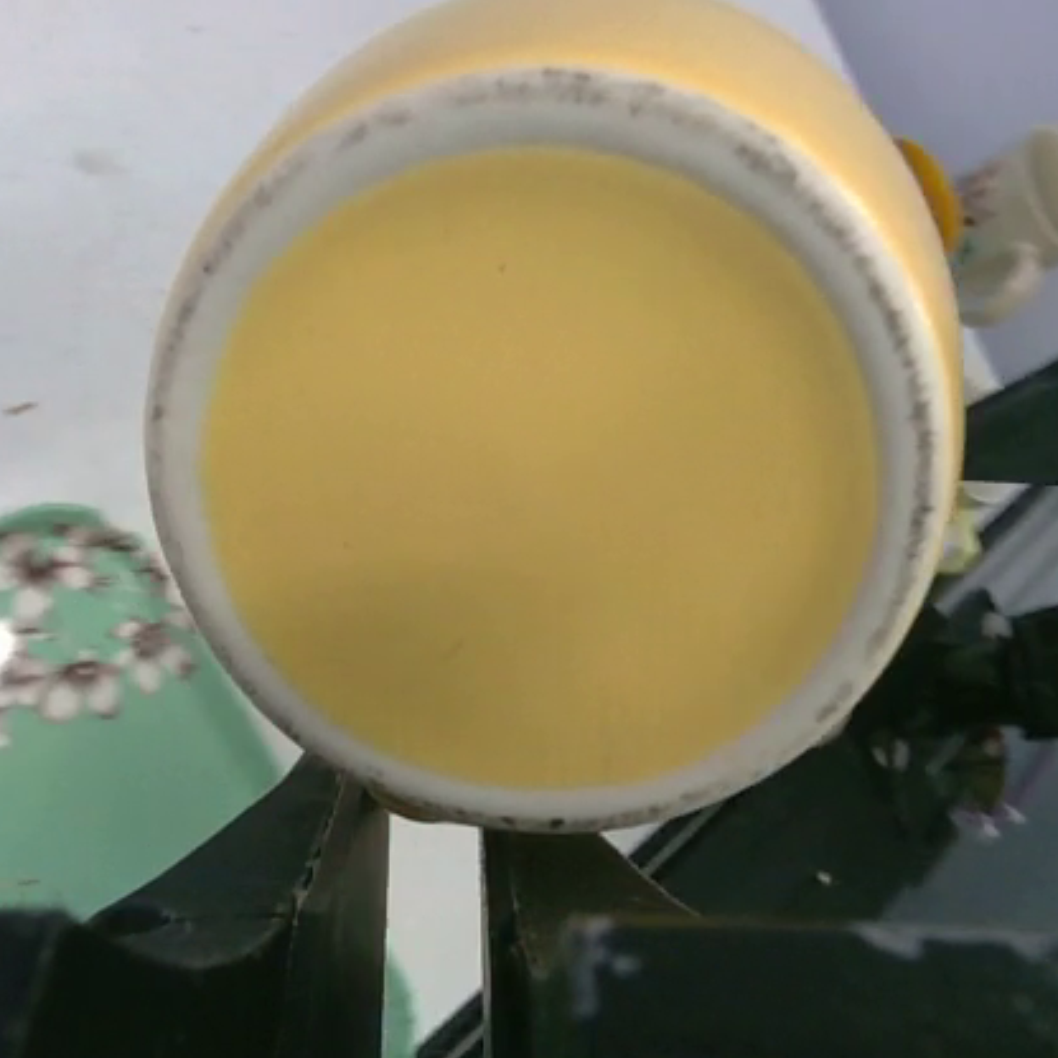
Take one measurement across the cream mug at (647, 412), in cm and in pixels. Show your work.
Physical span ≈ 6.0 cm
Edges: (148, 412), (960, 412)
Apparent span = 960 - 148 = 812 px
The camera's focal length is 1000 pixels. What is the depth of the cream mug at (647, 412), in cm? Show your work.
Depth = focal length × physical span / apparent span = 1000 × 6.0 / 812 = 7.4 cm
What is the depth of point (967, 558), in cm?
75.3
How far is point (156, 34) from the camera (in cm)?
49.4
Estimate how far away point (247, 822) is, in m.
0.098
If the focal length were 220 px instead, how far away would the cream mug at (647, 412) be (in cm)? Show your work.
Depth = focal length × physical span / apparent span = 220 × 6.0 / 812 = 1.6 cm
